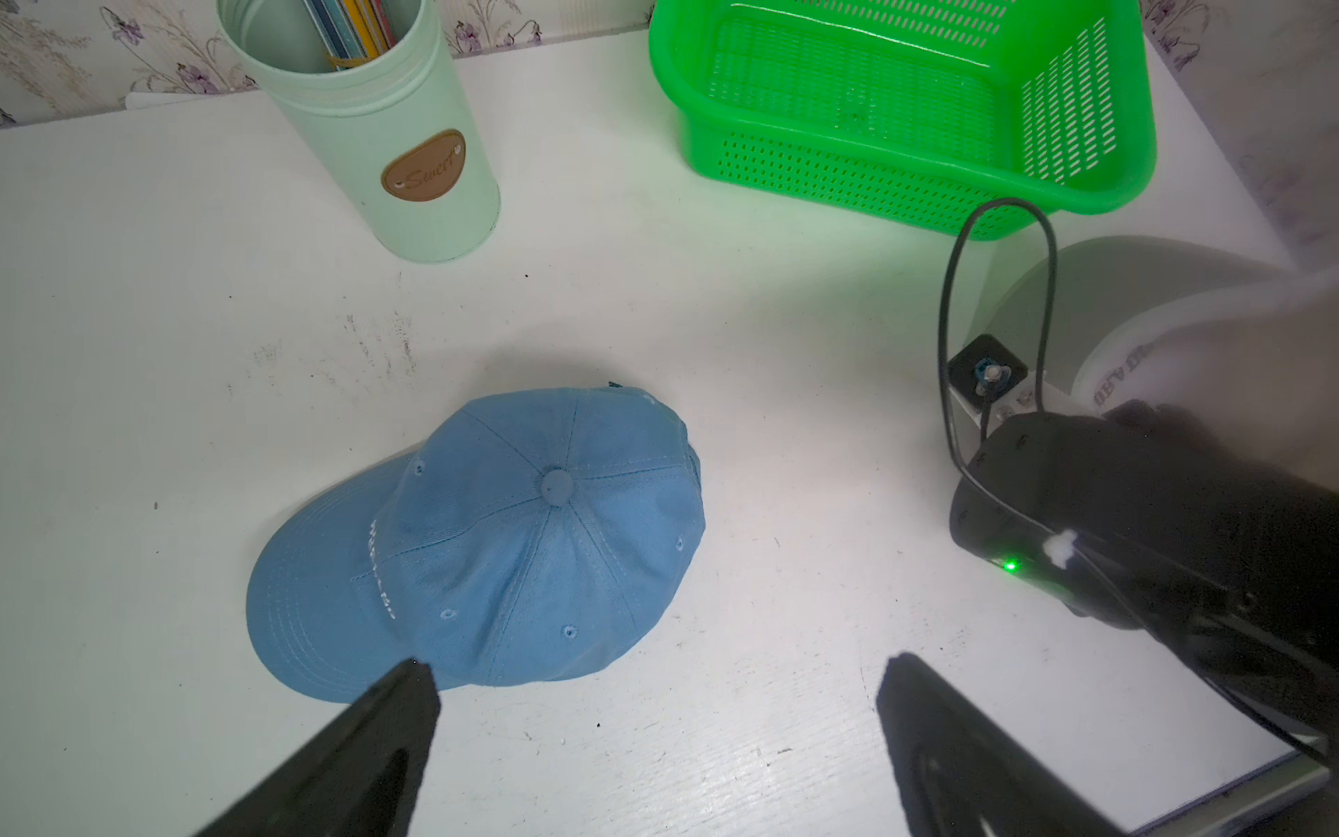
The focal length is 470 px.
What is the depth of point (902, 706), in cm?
8.8
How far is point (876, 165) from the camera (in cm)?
35.1
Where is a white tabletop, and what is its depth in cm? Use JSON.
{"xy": [179, 326], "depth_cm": 35.0}
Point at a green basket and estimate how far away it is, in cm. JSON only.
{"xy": [870, 172], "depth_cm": 36.0}
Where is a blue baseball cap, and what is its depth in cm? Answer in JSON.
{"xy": [507, 549], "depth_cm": 22.3}
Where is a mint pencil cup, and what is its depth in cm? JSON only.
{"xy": [390, 144], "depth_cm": 27.3}
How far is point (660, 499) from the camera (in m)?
0.254
